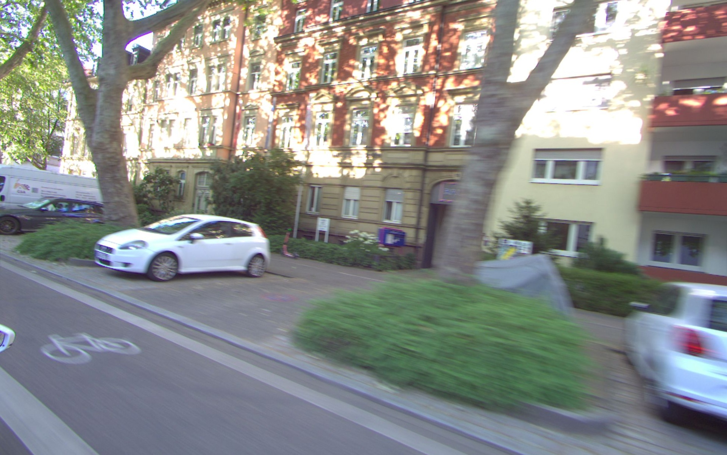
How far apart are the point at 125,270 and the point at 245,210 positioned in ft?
38.0

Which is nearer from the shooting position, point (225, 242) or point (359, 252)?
point (225, 242)

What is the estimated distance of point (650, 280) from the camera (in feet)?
34.7

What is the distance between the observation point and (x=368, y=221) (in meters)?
18.8

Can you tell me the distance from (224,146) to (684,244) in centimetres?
2537

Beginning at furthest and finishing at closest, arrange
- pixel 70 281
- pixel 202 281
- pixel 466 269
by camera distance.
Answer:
pixel 202 281 → pixel 70 281 → pixel 466 269

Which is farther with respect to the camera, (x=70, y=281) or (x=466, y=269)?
(x=70, y=281)

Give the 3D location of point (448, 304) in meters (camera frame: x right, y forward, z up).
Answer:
(1.10, 4.96, -0.85)

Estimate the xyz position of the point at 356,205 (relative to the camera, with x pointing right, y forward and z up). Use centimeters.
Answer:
(-47, 1963, 162)

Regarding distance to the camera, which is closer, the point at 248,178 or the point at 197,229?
the point at 197,229

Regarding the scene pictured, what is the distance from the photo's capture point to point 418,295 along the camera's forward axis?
17.3ft

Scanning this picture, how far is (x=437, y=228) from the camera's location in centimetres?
1913

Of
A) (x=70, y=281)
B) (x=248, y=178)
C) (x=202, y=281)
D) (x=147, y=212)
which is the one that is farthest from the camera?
(x=147, y=212)

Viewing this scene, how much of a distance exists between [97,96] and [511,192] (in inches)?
573

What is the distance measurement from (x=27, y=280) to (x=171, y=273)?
236 centimetres

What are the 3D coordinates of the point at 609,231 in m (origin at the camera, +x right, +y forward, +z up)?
(8.98, 13.76, 0.21)

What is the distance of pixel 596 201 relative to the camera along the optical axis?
14.0 m

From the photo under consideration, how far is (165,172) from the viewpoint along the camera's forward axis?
27.9 metres

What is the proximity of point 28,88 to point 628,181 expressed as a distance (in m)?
45.7

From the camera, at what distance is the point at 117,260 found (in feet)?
24.7

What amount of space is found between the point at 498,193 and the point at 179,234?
675 cm

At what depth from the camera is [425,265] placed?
18.0m

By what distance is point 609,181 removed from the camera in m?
13.8
